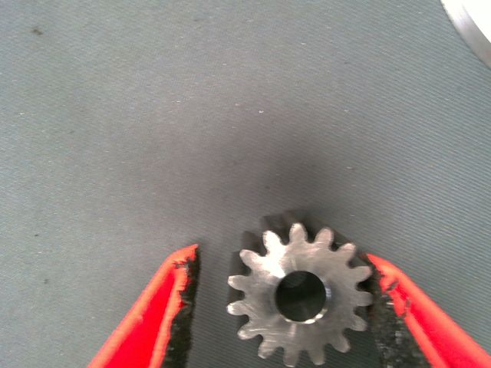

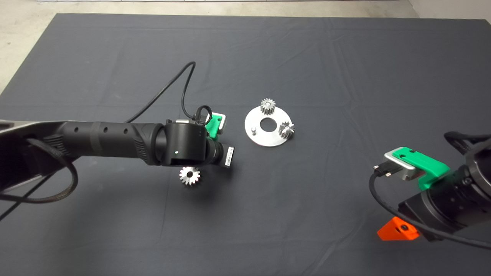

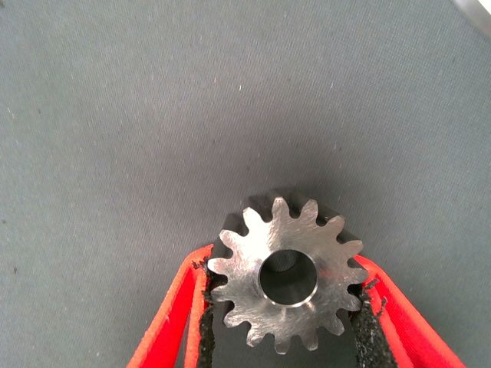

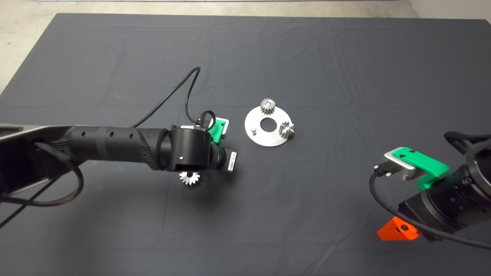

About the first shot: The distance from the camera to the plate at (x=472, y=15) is 0.102 m.
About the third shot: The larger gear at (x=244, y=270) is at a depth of 0.075 m.
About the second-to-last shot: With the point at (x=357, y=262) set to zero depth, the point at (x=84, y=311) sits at 0.026 m.
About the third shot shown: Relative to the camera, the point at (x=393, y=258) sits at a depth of 0.107 m.
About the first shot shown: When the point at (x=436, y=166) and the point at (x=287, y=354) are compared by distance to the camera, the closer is the point at (x=287, y=354).
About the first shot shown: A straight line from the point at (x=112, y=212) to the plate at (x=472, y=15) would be 0.144 m long.
